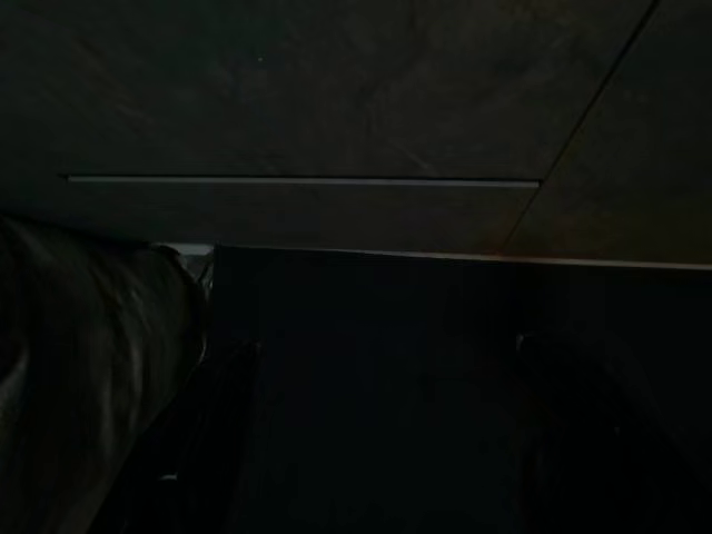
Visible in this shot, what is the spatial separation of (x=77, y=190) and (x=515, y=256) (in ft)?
1.956

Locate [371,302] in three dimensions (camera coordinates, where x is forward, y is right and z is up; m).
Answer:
(0.735, 0.019, -0.059)

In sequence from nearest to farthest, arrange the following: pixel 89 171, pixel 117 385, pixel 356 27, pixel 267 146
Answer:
pixel 356 27
pixel 267 146
pixel 89 171
pixel 117 385

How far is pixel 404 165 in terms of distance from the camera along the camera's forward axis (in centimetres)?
39.8

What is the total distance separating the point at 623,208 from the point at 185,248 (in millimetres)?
695

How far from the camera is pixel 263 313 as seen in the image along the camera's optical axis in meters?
0.772

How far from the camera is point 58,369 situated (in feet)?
1.722

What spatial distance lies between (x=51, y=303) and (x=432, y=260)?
0.528 meters

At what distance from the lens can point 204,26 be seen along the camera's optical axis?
10.16 inches

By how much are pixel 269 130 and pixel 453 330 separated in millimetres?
459

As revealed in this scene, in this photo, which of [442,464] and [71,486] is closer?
[71,486]

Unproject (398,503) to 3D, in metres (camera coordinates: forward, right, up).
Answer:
(0.666, 0.059, -0.355)

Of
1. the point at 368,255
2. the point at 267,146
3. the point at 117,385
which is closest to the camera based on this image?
the point at 267,146

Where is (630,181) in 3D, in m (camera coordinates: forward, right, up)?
(0.388, 0.237, 0.073)

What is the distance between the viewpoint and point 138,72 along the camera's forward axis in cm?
30.6

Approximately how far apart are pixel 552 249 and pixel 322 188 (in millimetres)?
340

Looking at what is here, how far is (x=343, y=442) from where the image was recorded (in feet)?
2.289

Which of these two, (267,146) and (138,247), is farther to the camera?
(138,247)

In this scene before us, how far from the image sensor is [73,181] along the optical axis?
0.511 m

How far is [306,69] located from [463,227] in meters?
0.318

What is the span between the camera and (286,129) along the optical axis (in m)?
0.359

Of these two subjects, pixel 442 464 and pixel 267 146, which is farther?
pixel 442 464

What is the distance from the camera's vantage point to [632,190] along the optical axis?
1.326 feet
